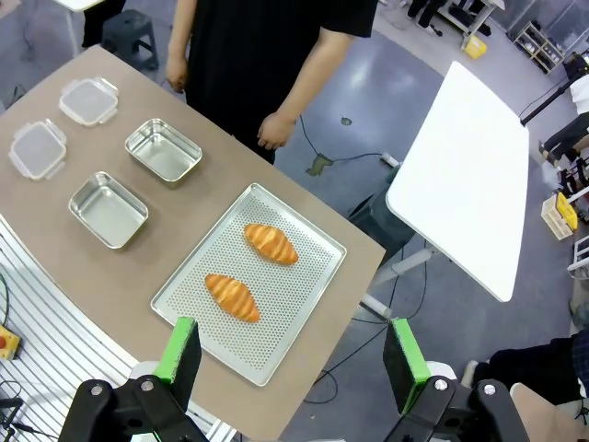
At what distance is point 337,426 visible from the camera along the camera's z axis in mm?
1506

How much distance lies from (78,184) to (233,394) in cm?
63.2

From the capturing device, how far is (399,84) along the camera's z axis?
107.71 inches

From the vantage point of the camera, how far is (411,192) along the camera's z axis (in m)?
1.02

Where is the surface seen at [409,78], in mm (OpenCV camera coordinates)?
(1088, -1408, 2837)

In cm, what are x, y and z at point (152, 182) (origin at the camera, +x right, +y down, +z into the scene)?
(-36.0, -11.1, 78.4)

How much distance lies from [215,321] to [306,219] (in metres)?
0.34

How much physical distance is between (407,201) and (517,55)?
18.855 ft

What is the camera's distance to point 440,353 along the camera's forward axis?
1.82 meters

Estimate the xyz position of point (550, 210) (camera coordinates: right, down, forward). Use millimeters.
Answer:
(2440, -158, 2530)

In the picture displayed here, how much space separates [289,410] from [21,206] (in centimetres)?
83.0

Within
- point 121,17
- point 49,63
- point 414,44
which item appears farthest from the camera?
point 414,44

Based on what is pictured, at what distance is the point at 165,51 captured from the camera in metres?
2.13

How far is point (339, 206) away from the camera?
200.1 cm

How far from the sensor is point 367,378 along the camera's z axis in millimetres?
1656

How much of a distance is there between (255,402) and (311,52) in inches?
33.36

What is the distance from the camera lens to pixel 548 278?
2.39 meters

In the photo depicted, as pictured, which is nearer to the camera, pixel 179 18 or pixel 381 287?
pixel 179 18

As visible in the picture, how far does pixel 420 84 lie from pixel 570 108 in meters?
4.36

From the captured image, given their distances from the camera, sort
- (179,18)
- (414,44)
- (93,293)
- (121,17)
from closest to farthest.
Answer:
(93,293) → (179,18) → (121,17) → (414,44)

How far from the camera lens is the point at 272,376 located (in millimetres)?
694

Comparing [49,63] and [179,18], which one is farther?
[49,63]

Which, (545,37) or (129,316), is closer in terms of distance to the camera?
(129,316)
